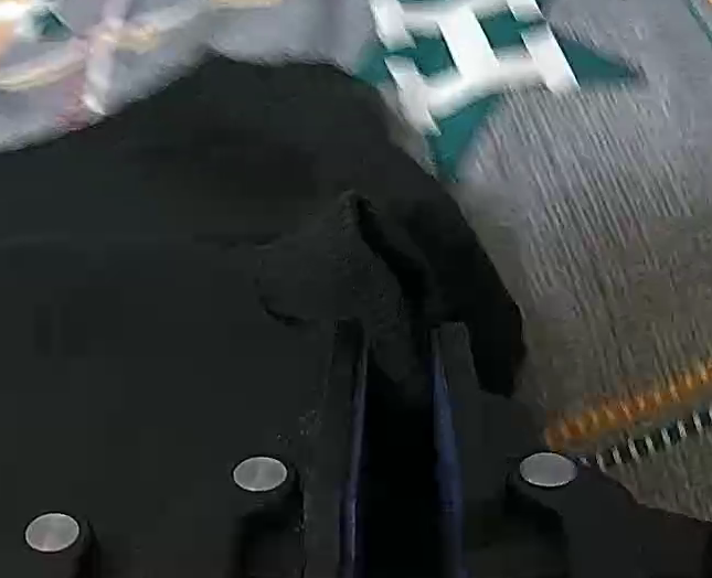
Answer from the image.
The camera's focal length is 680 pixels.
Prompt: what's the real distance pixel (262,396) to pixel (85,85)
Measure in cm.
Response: 14.6 cm

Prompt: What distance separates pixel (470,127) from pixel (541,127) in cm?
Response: 1.9 cm

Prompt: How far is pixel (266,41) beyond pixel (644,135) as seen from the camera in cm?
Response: 4.8 cm

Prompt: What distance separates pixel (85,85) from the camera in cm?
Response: 22.1 cm

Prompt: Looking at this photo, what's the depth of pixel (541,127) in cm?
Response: 17.2 cm

